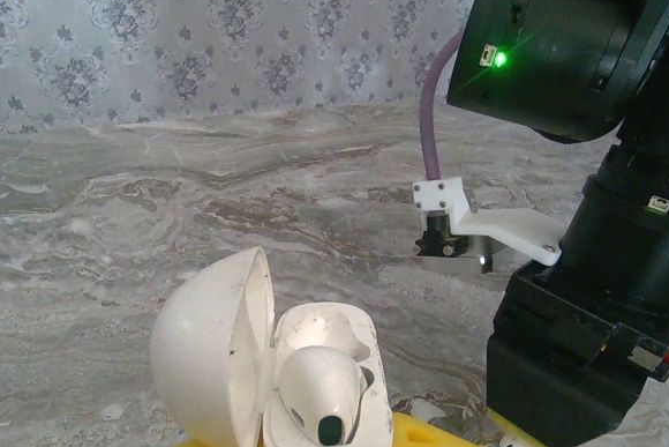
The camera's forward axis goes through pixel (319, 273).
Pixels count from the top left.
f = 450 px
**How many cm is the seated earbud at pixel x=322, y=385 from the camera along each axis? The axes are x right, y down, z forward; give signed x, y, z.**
(0.0, 1.6, 6.6)

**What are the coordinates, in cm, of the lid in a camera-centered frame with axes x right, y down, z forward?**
(-1.6, 0.8, 6.6)

